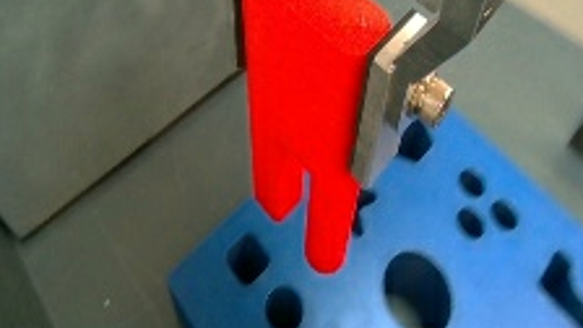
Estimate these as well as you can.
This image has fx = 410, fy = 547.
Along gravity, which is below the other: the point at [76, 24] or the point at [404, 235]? the point at [404, 235]
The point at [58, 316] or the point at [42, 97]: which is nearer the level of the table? the point at [58, 316]
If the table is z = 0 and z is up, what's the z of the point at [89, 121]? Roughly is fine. 3 cm
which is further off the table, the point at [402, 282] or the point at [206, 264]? the point at [206, 264]
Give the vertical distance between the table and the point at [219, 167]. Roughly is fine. 0 cm
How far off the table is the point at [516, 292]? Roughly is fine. 5 cm
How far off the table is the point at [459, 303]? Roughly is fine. 5 cm
